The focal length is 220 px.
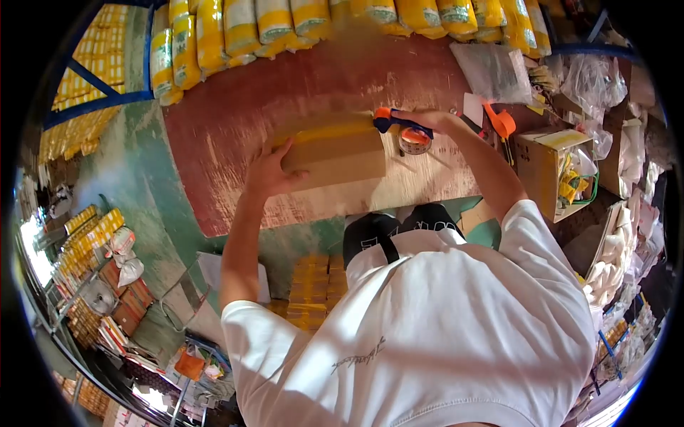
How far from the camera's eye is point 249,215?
0.400 m

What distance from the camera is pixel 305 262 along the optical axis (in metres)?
1.721

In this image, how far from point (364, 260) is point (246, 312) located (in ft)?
1.146

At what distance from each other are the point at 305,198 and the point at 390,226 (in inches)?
11.46

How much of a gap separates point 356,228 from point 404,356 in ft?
1.755

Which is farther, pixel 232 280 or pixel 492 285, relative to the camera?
pixel 232 280

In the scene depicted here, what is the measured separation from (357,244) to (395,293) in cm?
33.7

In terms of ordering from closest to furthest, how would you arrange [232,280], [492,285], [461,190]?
[492,285] < [232,280] < [461,190]

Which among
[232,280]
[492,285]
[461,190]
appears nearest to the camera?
[492,285]

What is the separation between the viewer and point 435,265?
34.2 centimetres

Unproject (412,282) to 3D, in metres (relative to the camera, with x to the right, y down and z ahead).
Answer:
(0.102, 0.099, 0.325)

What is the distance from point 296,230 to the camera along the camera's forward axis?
1.676 meters

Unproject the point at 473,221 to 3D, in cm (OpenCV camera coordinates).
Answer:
(95.4, 1.6, 145.9)

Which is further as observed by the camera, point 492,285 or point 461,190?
point 461,190

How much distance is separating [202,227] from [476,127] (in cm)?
112.3

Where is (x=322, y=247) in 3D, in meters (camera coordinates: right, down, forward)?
(-0.189, 0.213, 1.669)

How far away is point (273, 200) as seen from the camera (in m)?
0.738

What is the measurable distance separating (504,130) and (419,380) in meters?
0.716

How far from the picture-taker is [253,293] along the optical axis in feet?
1.242

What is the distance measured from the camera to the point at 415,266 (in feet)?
1.191

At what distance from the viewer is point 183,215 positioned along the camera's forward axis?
164.5cm

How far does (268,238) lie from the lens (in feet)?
5.660
